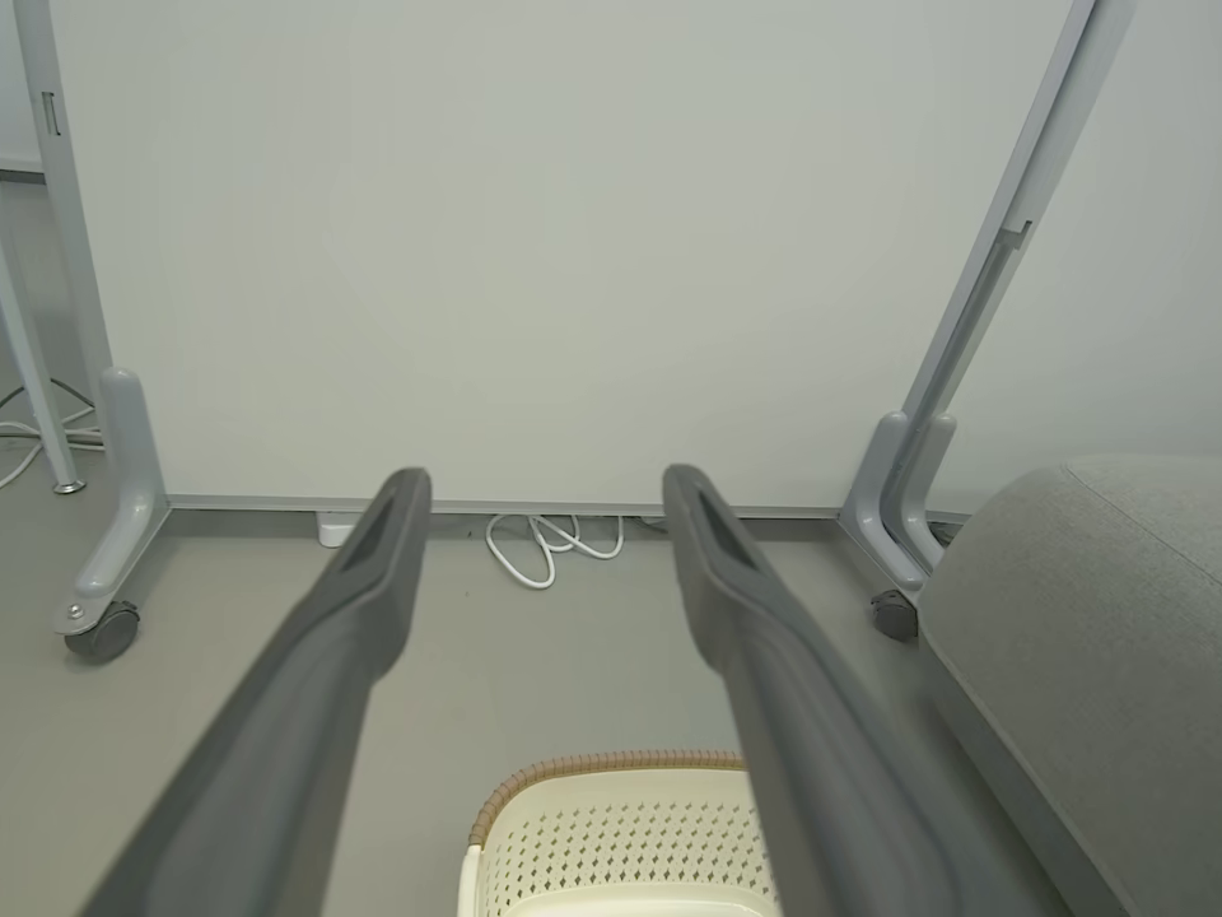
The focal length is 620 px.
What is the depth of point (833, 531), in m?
1.00
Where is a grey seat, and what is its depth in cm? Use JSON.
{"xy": [1152, 596], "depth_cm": 44.3}
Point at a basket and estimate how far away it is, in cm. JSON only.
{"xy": [620, 836], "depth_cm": 47.4}
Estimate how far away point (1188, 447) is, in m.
0.94
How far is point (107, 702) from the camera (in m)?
0.59
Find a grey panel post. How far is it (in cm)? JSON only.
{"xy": [127, 431], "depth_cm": 69.1}
